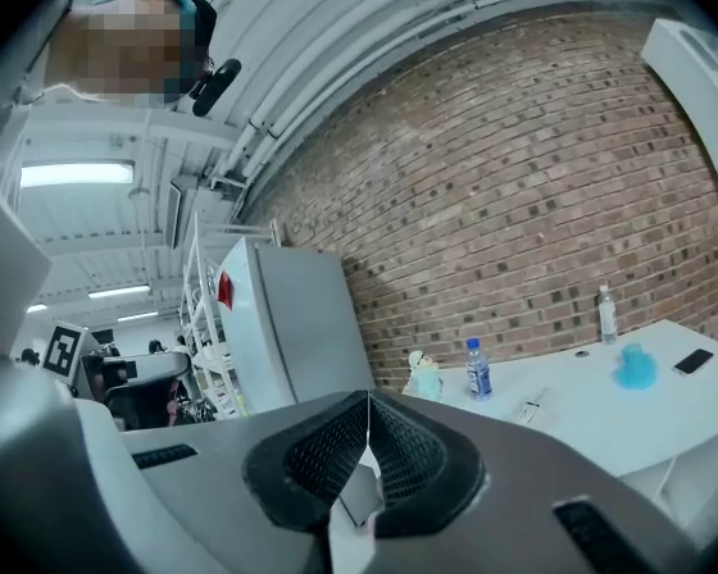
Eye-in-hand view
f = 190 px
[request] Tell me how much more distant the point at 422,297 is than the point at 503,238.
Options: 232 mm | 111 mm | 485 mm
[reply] 232 mm
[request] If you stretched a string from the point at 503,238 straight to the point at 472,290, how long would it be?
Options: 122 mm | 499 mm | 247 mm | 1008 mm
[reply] 247 mm
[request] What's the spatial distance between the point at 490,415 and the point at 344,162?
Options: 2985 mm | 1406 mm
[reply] 1406 mm
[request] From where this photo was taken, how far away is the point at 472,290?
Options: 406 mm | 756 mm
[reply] 756 mm
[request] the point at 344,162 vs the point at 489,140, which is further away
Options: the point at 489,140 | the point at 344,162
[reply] the point at 344,162
